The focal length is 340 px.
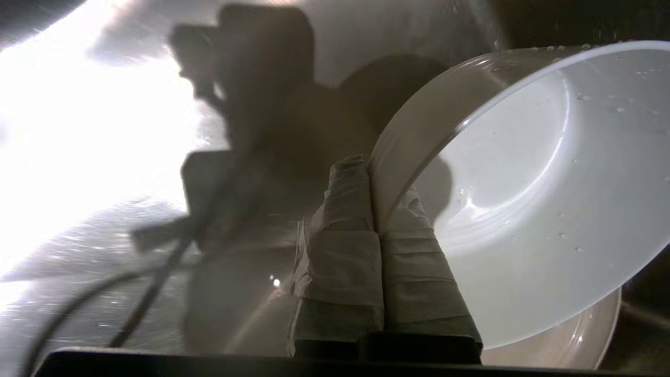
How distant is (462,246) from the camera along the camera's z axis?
0.18 meters
